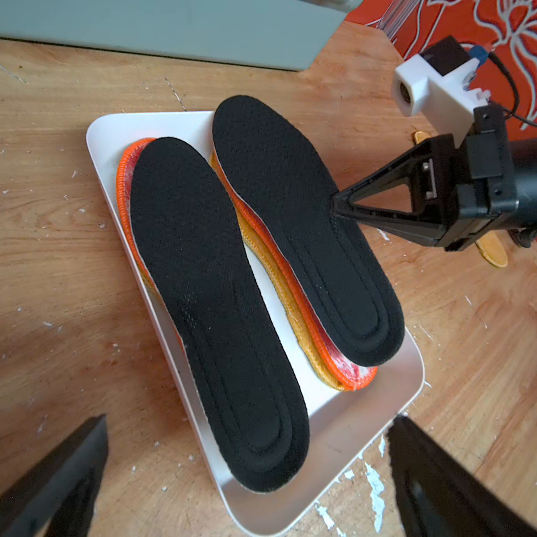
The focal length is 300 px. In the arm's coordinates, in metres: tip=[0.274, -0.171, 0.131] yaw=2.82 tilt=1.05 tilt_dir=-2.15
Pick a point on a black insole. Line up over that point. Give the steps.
Black insole: at (299, 232)
Where the gripper would land: (171, 437)
Error right in the picture ≈ 0.084 m
Error up in the picture ≈ 0.142 m
Picture right, in the arm's axes = (cos(yaw), sin(yaw)) = (cos(2.82), sin(2.82)) = (-0.949, 0.316)
Picture up, in the arm's axes = (-sin(yaw), cos(yaw)) = (-0.316, -0.949)
Move = error right × picture right + error up × picture up = 0.084 × (-0.949, 0.316) + 0.142 × (-0.316, -0.949) = (-0.125, -0.108) m
New position = tip + move = (0.274, -0.171) + (-0.125, -0.108) = (0.149, -0.279) m
Distance to move = √((-0.125)² + (-0.108)²) = 0.165 m
Lined up to begin with (within 0.02 m)? 0.165 ≥ 0.02, so no
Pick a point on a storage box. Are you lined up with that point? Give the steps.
Storage box: at (358, 417)
Where the gripper would land: (171, 437)
Error right in the picture ≈ 0.135 m
Error up in the picture ≈ 0.012 m
Picture right, in the arm's axes = (cos(yaw), sin(yaw)) = (cos(2.82), sin(2.82)) = (-0.949, 0.316)
Picture up, in the arm's axes = (-sin(yaw), cos(yaw)) = (-0.316, -0.949)
Move = error right × picture right + error up × picture up = 0.135 × (-0.949, 0.316) + 0.012 × (-0.316, -0.949) = (-0.132, 0.031) m
New position = tip + move = (0.274, -0.171) + (-0.132, 0.031) = (0.142, -0.140) m
Distance to move = √((-0.132)² + 0.031²) = 0.136 m
Lined up (within 0.02 m)? 0.136 ≥ 0.02, so no
